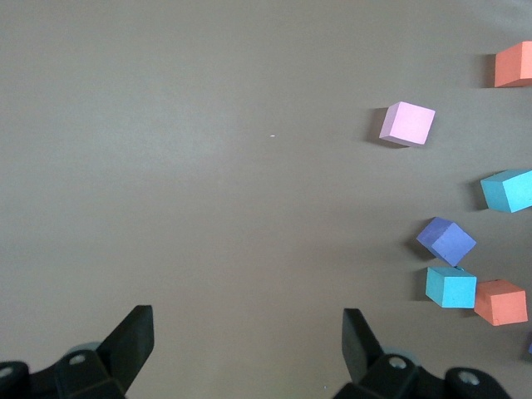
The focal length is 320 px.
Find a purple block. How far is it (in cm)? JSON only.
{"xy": [442, 237], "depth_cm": 57.1}
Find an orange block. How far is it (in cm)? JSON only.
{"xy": [499, 299], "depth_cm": 58.2}
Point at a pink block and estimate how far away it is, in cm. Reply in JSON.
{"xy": [407, 124], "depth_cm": 55.0}
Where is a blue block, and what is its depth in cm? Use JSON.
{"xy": [507, 190], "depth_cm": 55.9}
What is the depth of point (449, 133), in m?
0.610
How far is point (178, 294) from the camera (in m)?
0.647
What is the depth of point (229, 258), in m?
0.638
